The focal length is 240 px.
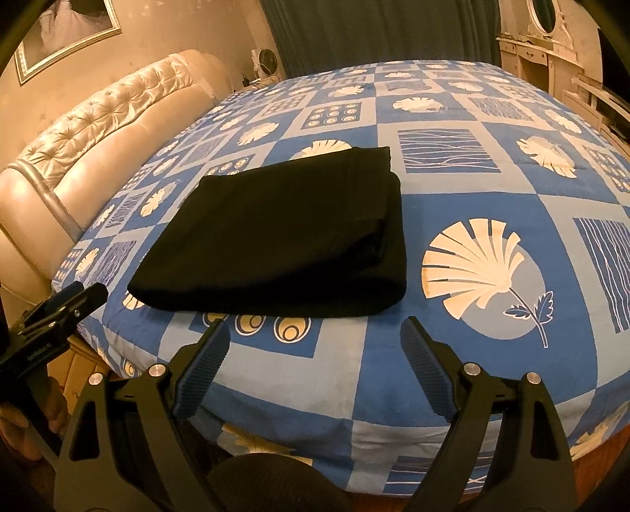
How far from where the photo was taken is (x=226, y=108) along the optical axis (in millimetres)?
1155

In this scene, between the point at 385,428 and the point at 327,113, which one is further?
the point at 327,113

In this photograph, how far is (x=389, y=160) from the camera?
0.229 meters

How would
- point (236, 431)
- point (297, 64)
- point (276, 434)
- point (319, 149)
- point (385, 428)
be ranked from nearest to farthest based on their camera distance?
point (385, 428) < point (276, 434) < point (236, 431) < point (319, 149) < point (297, 64)

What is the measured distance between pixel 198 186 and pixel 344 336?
33.0cm

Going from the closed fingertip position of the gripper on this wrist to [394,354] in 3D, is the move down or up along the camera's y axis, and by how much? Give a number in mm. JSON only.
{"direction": "down", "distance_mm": 37}

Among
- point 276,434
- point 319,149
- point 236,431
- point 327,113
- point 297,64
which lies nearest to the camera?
point 276,434

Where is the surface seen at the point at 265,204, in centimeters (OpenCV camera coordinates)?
(-5.1, -5.4, 24.4)

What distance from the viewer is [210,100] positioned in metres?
1.270

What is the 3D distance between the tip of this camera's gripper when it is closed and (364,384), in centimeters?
7.3

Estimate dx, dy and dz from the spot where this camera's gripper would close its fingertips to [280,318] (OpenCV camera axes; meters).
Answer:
(-0.033, 0.020, 0.085)

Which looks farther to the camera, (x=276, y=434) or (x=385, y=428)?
(x=276, y=434)

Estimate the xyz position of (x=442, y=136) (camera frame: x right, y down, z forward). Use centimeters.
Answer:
(22.2, -21.1, 34.8)

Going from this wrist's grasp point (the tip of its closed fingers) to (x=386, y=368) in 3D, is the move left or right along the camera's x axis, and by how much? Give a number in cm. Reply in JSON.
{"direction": "right", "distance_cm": 5.1}

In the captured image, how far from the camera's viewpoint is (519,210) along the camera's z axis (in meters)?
0.210

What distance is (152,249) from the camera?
0.276 m

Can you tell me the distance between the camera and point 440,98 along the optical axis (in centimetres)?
47.9

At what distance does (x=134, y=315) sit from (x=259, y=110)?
0.859 meters

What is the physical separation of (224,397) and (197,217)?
21.6 centimetres

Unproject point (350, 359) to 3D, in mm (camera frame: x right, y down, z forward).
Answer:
(27, 79, 174)

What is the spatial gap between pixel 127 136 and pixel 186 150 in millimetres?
459

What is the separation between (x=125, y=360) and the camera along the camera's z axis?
0.294 meters

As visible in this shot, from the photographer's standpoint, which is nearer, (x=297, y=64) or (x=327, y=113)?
(x=327, y=113)

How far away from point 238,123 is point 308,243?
2.622 ft

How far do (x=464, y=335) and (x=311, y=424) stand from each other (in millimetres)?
138

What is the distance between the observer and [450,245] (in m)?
0.215

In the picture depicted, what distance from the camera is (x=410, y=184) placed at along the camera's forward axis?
0.942ft
